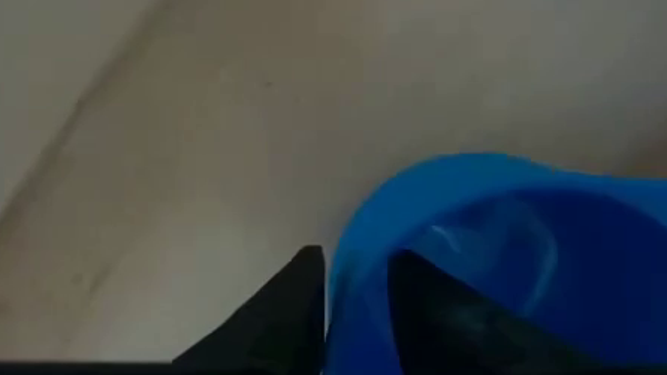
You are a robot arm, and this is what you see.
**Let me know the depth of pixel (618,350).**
13.0 cm.

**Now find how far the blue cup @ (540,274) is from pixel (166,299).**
10.8 cm.

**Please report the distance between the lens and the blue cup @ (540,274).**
13.9 cm.

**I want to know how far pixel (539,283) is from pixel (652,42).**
7.2 cm.

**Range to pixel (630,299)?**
12.9 cm.

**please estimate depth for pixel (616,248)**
12.9 cm.

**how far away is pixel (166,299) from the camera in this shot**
14.0 cm.

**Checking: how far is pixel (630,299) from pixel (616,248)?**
1.4 cm.

